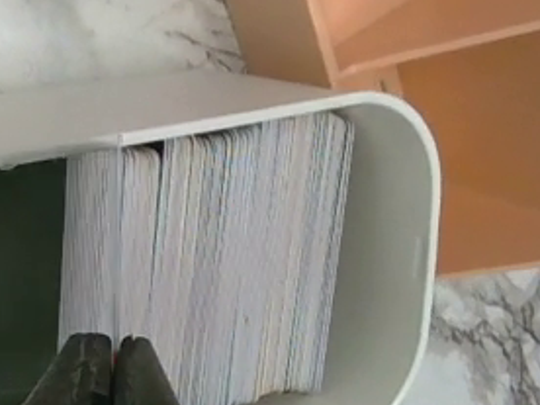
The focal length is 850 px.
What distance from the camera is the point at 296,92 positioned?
219 mm

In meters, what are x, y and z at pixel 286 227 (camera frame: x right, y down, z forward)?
(0.004, 0.007, 0.239)

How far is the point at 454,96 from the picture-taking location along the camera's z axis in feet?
1.039

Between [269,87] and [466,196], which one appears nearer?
[269,87]

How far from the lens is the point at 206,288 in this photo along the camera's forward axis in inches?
8.95

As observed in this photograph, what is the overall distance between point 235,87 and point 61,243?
0.071m

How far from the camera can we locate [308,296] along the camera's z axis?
0.251m

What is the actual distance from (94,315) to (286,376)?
7.5 centimetres

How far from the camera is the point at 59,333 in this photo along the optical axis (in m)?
0.200

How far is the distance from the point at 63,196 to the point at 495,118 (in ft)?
0.563

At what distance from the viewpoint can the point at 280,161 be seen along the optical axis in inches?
9.16

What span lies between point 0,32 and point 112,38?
1.40 inches

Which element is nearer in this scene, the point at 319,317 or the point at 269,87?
the point at 269,87

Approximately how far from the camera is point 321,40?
0.252 m

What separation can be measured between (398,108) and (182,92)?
56 millimetres

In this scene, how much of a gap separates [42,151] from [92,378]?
6.6cm

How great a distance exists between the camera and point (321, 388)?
10.37 inches

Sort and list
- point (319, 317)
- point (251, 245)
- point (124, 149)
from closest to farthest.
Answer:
point (124, 149) < point (251, 245) < point (319, 317)

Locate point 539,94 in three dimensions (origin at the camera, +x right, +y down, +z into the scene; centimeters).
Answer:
(8.4, -3.4, 28.7)

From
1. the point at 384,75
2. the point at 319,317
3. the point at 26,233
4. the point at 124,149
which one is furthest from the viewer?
the point at 384,75

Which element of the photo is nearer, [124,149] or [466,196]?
[124,149]

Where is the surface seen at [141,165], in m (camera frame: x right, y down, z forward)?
(-0.031, -0.009, 0.204)

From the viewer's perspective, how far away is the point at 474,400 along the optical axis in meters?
0.423
